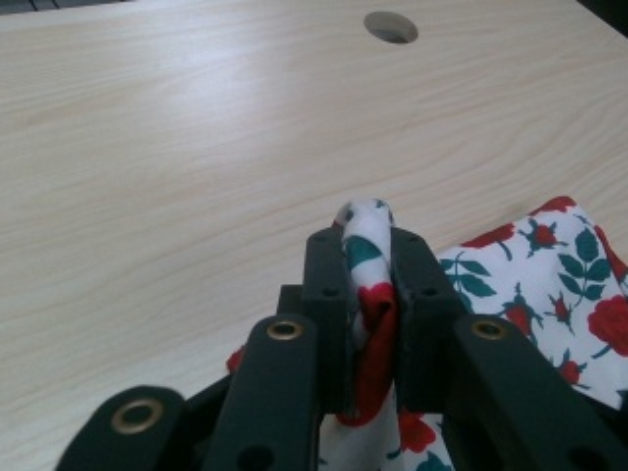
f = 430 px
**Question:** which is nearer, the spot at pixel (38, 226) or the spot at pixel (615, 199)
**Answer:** spot at pixel (38, 226)

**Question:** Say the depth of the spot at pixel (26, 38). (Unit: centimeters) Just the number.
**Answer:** 29.7

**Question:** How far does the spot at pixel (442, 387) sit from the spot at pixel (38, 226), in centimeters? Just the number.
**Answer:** 22.2

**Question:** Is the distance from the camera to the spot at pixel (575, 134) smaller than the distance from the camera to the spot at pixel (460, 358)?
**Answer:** no

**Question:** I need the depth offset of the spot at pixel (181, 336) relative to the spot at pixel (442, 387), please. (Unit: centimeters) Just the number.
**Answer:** 12.4

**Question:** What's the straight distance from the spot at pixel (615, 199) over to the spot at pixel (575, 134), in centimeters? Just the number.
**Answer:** 6.4

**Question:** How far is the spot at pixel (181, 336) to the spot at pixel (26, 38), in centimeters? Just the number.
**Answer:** 25.0

